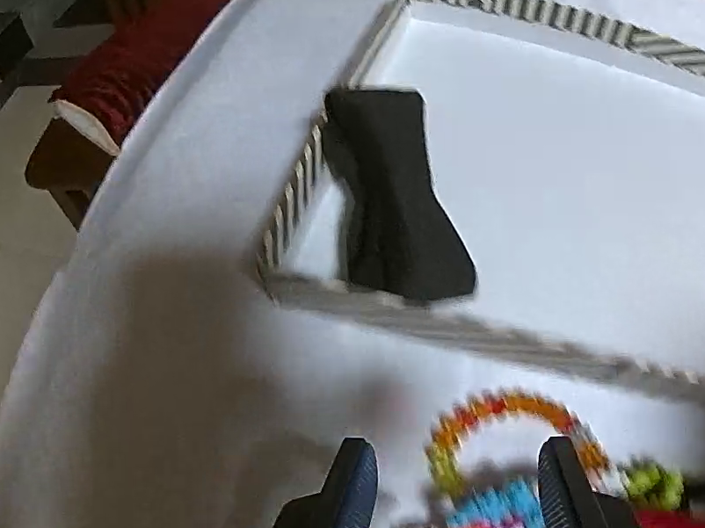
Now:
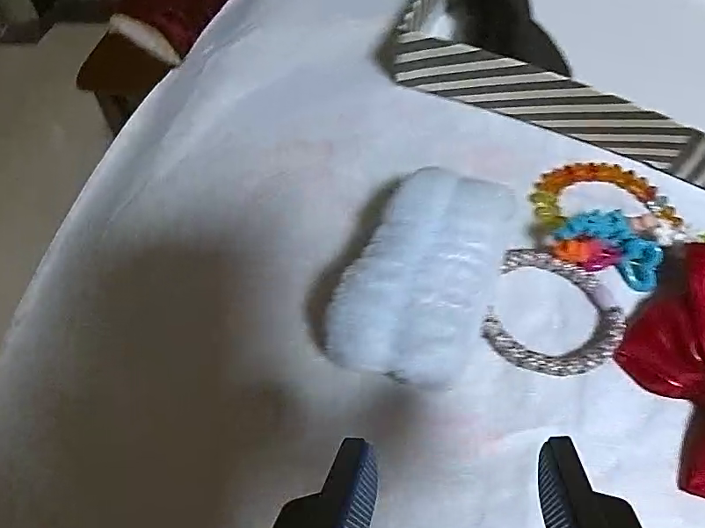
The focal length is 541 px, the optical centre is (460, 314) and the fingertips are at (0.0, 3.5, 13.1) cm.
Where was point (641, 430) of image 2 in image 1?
out of view
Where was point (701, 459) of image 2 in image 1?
out of view
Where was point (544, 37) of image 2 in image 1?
[444, 226]
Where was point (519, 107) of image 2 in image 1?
[414, 329]
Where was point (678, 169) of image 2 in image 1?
[604, 380]
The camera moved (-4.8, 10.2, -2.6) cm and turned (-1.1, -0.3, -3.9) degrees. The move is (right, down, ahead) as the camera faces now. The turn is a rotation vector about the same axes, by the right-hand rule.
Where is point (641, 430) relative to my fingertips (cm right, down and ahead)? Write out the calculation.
Match in image 1: out of view, so can't triangulate
Depth ≈ 20.3 cm
Right of the camera ≈ 7.2 cm
Down from the camera ≈ 4.6 cm
From the fingertips = (right, down, depth) - fingertips = (7.2, 4.6, 20.3) - (0.0, 3.5, 13.1) = (7.2, 1.1, 7.2) cm
Would closing now pinch that exact spot? no
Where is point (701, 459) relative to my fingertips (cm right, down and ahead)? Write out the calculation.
Match in image 1: out of view, so can't triangulate
Depth ≈ 19.3 cm
Right of the camera ≈ 9.5 cm
Down from the camera ≈ 5.8 cm
From the fingertips = (right, down, depth) - fingertips = (9.5, 5.8, 19.3) - (0.0, 3.5, 13.1) = (9.5, 2.3, 6.2) cm
Would closing now pinch that exact spot? no
